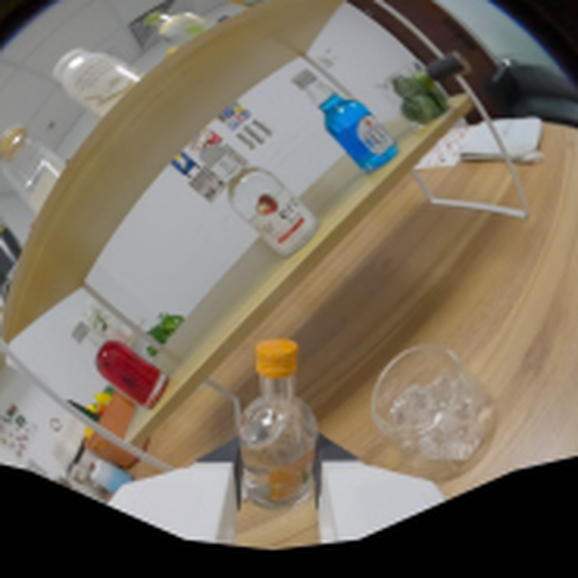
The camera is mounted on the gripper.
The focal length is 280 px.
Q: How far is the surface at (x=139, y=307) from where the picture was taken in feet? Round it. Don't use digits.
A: Six feet
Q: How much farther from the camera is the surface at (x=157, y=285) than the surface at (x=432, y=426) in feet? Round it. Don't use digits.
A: Six feet
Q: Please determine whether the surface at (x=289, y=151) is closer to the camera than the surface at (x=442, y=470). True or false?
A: False
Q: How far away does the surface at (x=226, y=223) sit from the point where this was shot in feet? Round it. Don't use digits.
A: Six feet
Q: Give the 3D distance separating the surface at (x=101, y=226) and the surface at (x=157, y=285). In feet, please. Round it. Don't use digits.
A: Six feet
